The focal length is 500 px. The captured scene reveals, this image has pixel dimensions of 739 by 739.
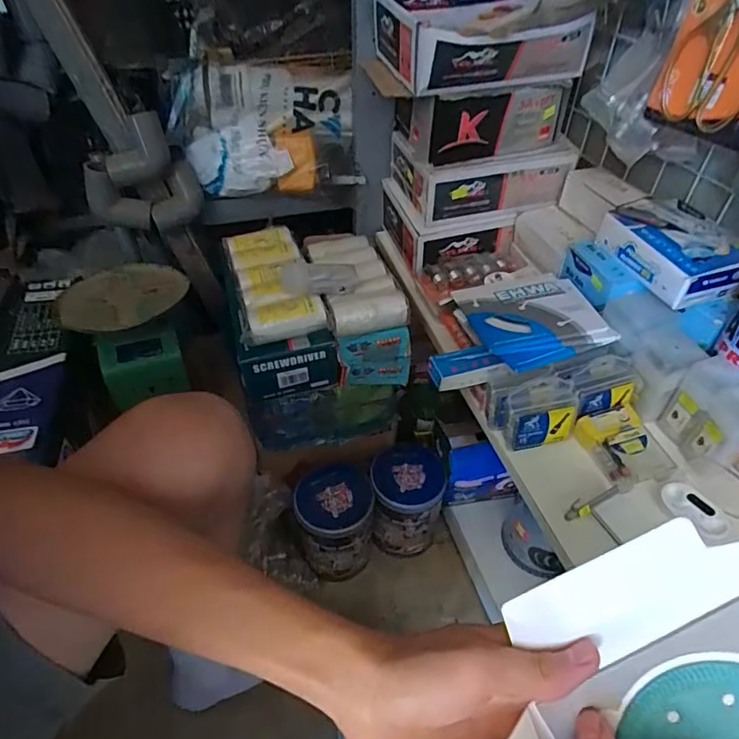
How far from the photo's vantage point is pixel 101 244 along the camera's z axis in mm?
1121

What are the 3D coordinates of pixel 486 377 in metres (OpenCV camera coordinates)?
(0.129, 0.008, 0.554)

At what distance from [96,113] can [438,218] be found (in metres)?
0.47

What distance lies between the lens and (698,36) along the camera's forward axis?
1.561 ft

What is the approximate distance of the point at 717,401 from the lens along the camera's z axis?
47.9cm

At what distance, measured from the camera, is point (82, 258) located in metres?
1.15

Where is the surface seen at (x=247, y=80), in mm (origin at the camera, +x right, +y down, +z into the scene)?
(-182, -432, 748)

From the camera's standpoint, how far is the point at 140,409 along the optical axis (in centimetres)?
37.4

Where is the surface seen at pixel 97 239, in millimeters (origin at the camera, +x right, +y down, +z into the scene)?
(-604, -290, 1113)

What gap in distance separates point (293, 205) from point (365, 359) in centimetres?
32.7

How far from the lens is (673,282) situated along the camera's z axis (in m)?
0.52

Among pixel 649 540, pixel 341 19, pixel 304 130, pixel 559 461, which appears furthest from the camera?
pixel 341 19

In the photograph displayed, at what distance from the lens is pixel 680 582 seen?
0.24m

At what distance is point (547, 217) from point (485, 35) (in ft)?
0.86

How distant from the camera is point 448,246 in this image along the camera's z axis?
0.72m

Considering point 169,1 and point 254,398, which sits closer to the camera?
point 254,398

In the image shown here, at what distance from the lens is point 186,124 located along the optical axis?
29.44 inches

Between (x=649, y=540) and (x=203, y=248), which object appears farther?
(x=203, y=248)

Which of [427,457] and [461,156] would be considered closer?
[461,156]

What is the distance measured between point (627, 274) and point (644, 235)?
0.05 m

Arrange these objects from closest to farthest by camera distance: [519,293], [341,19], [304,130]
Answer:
[519,293]
[304,130]
[341,19]

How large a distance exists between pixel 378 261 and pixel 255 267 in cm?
16.5

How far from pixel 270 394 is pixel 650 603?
18.93 inches
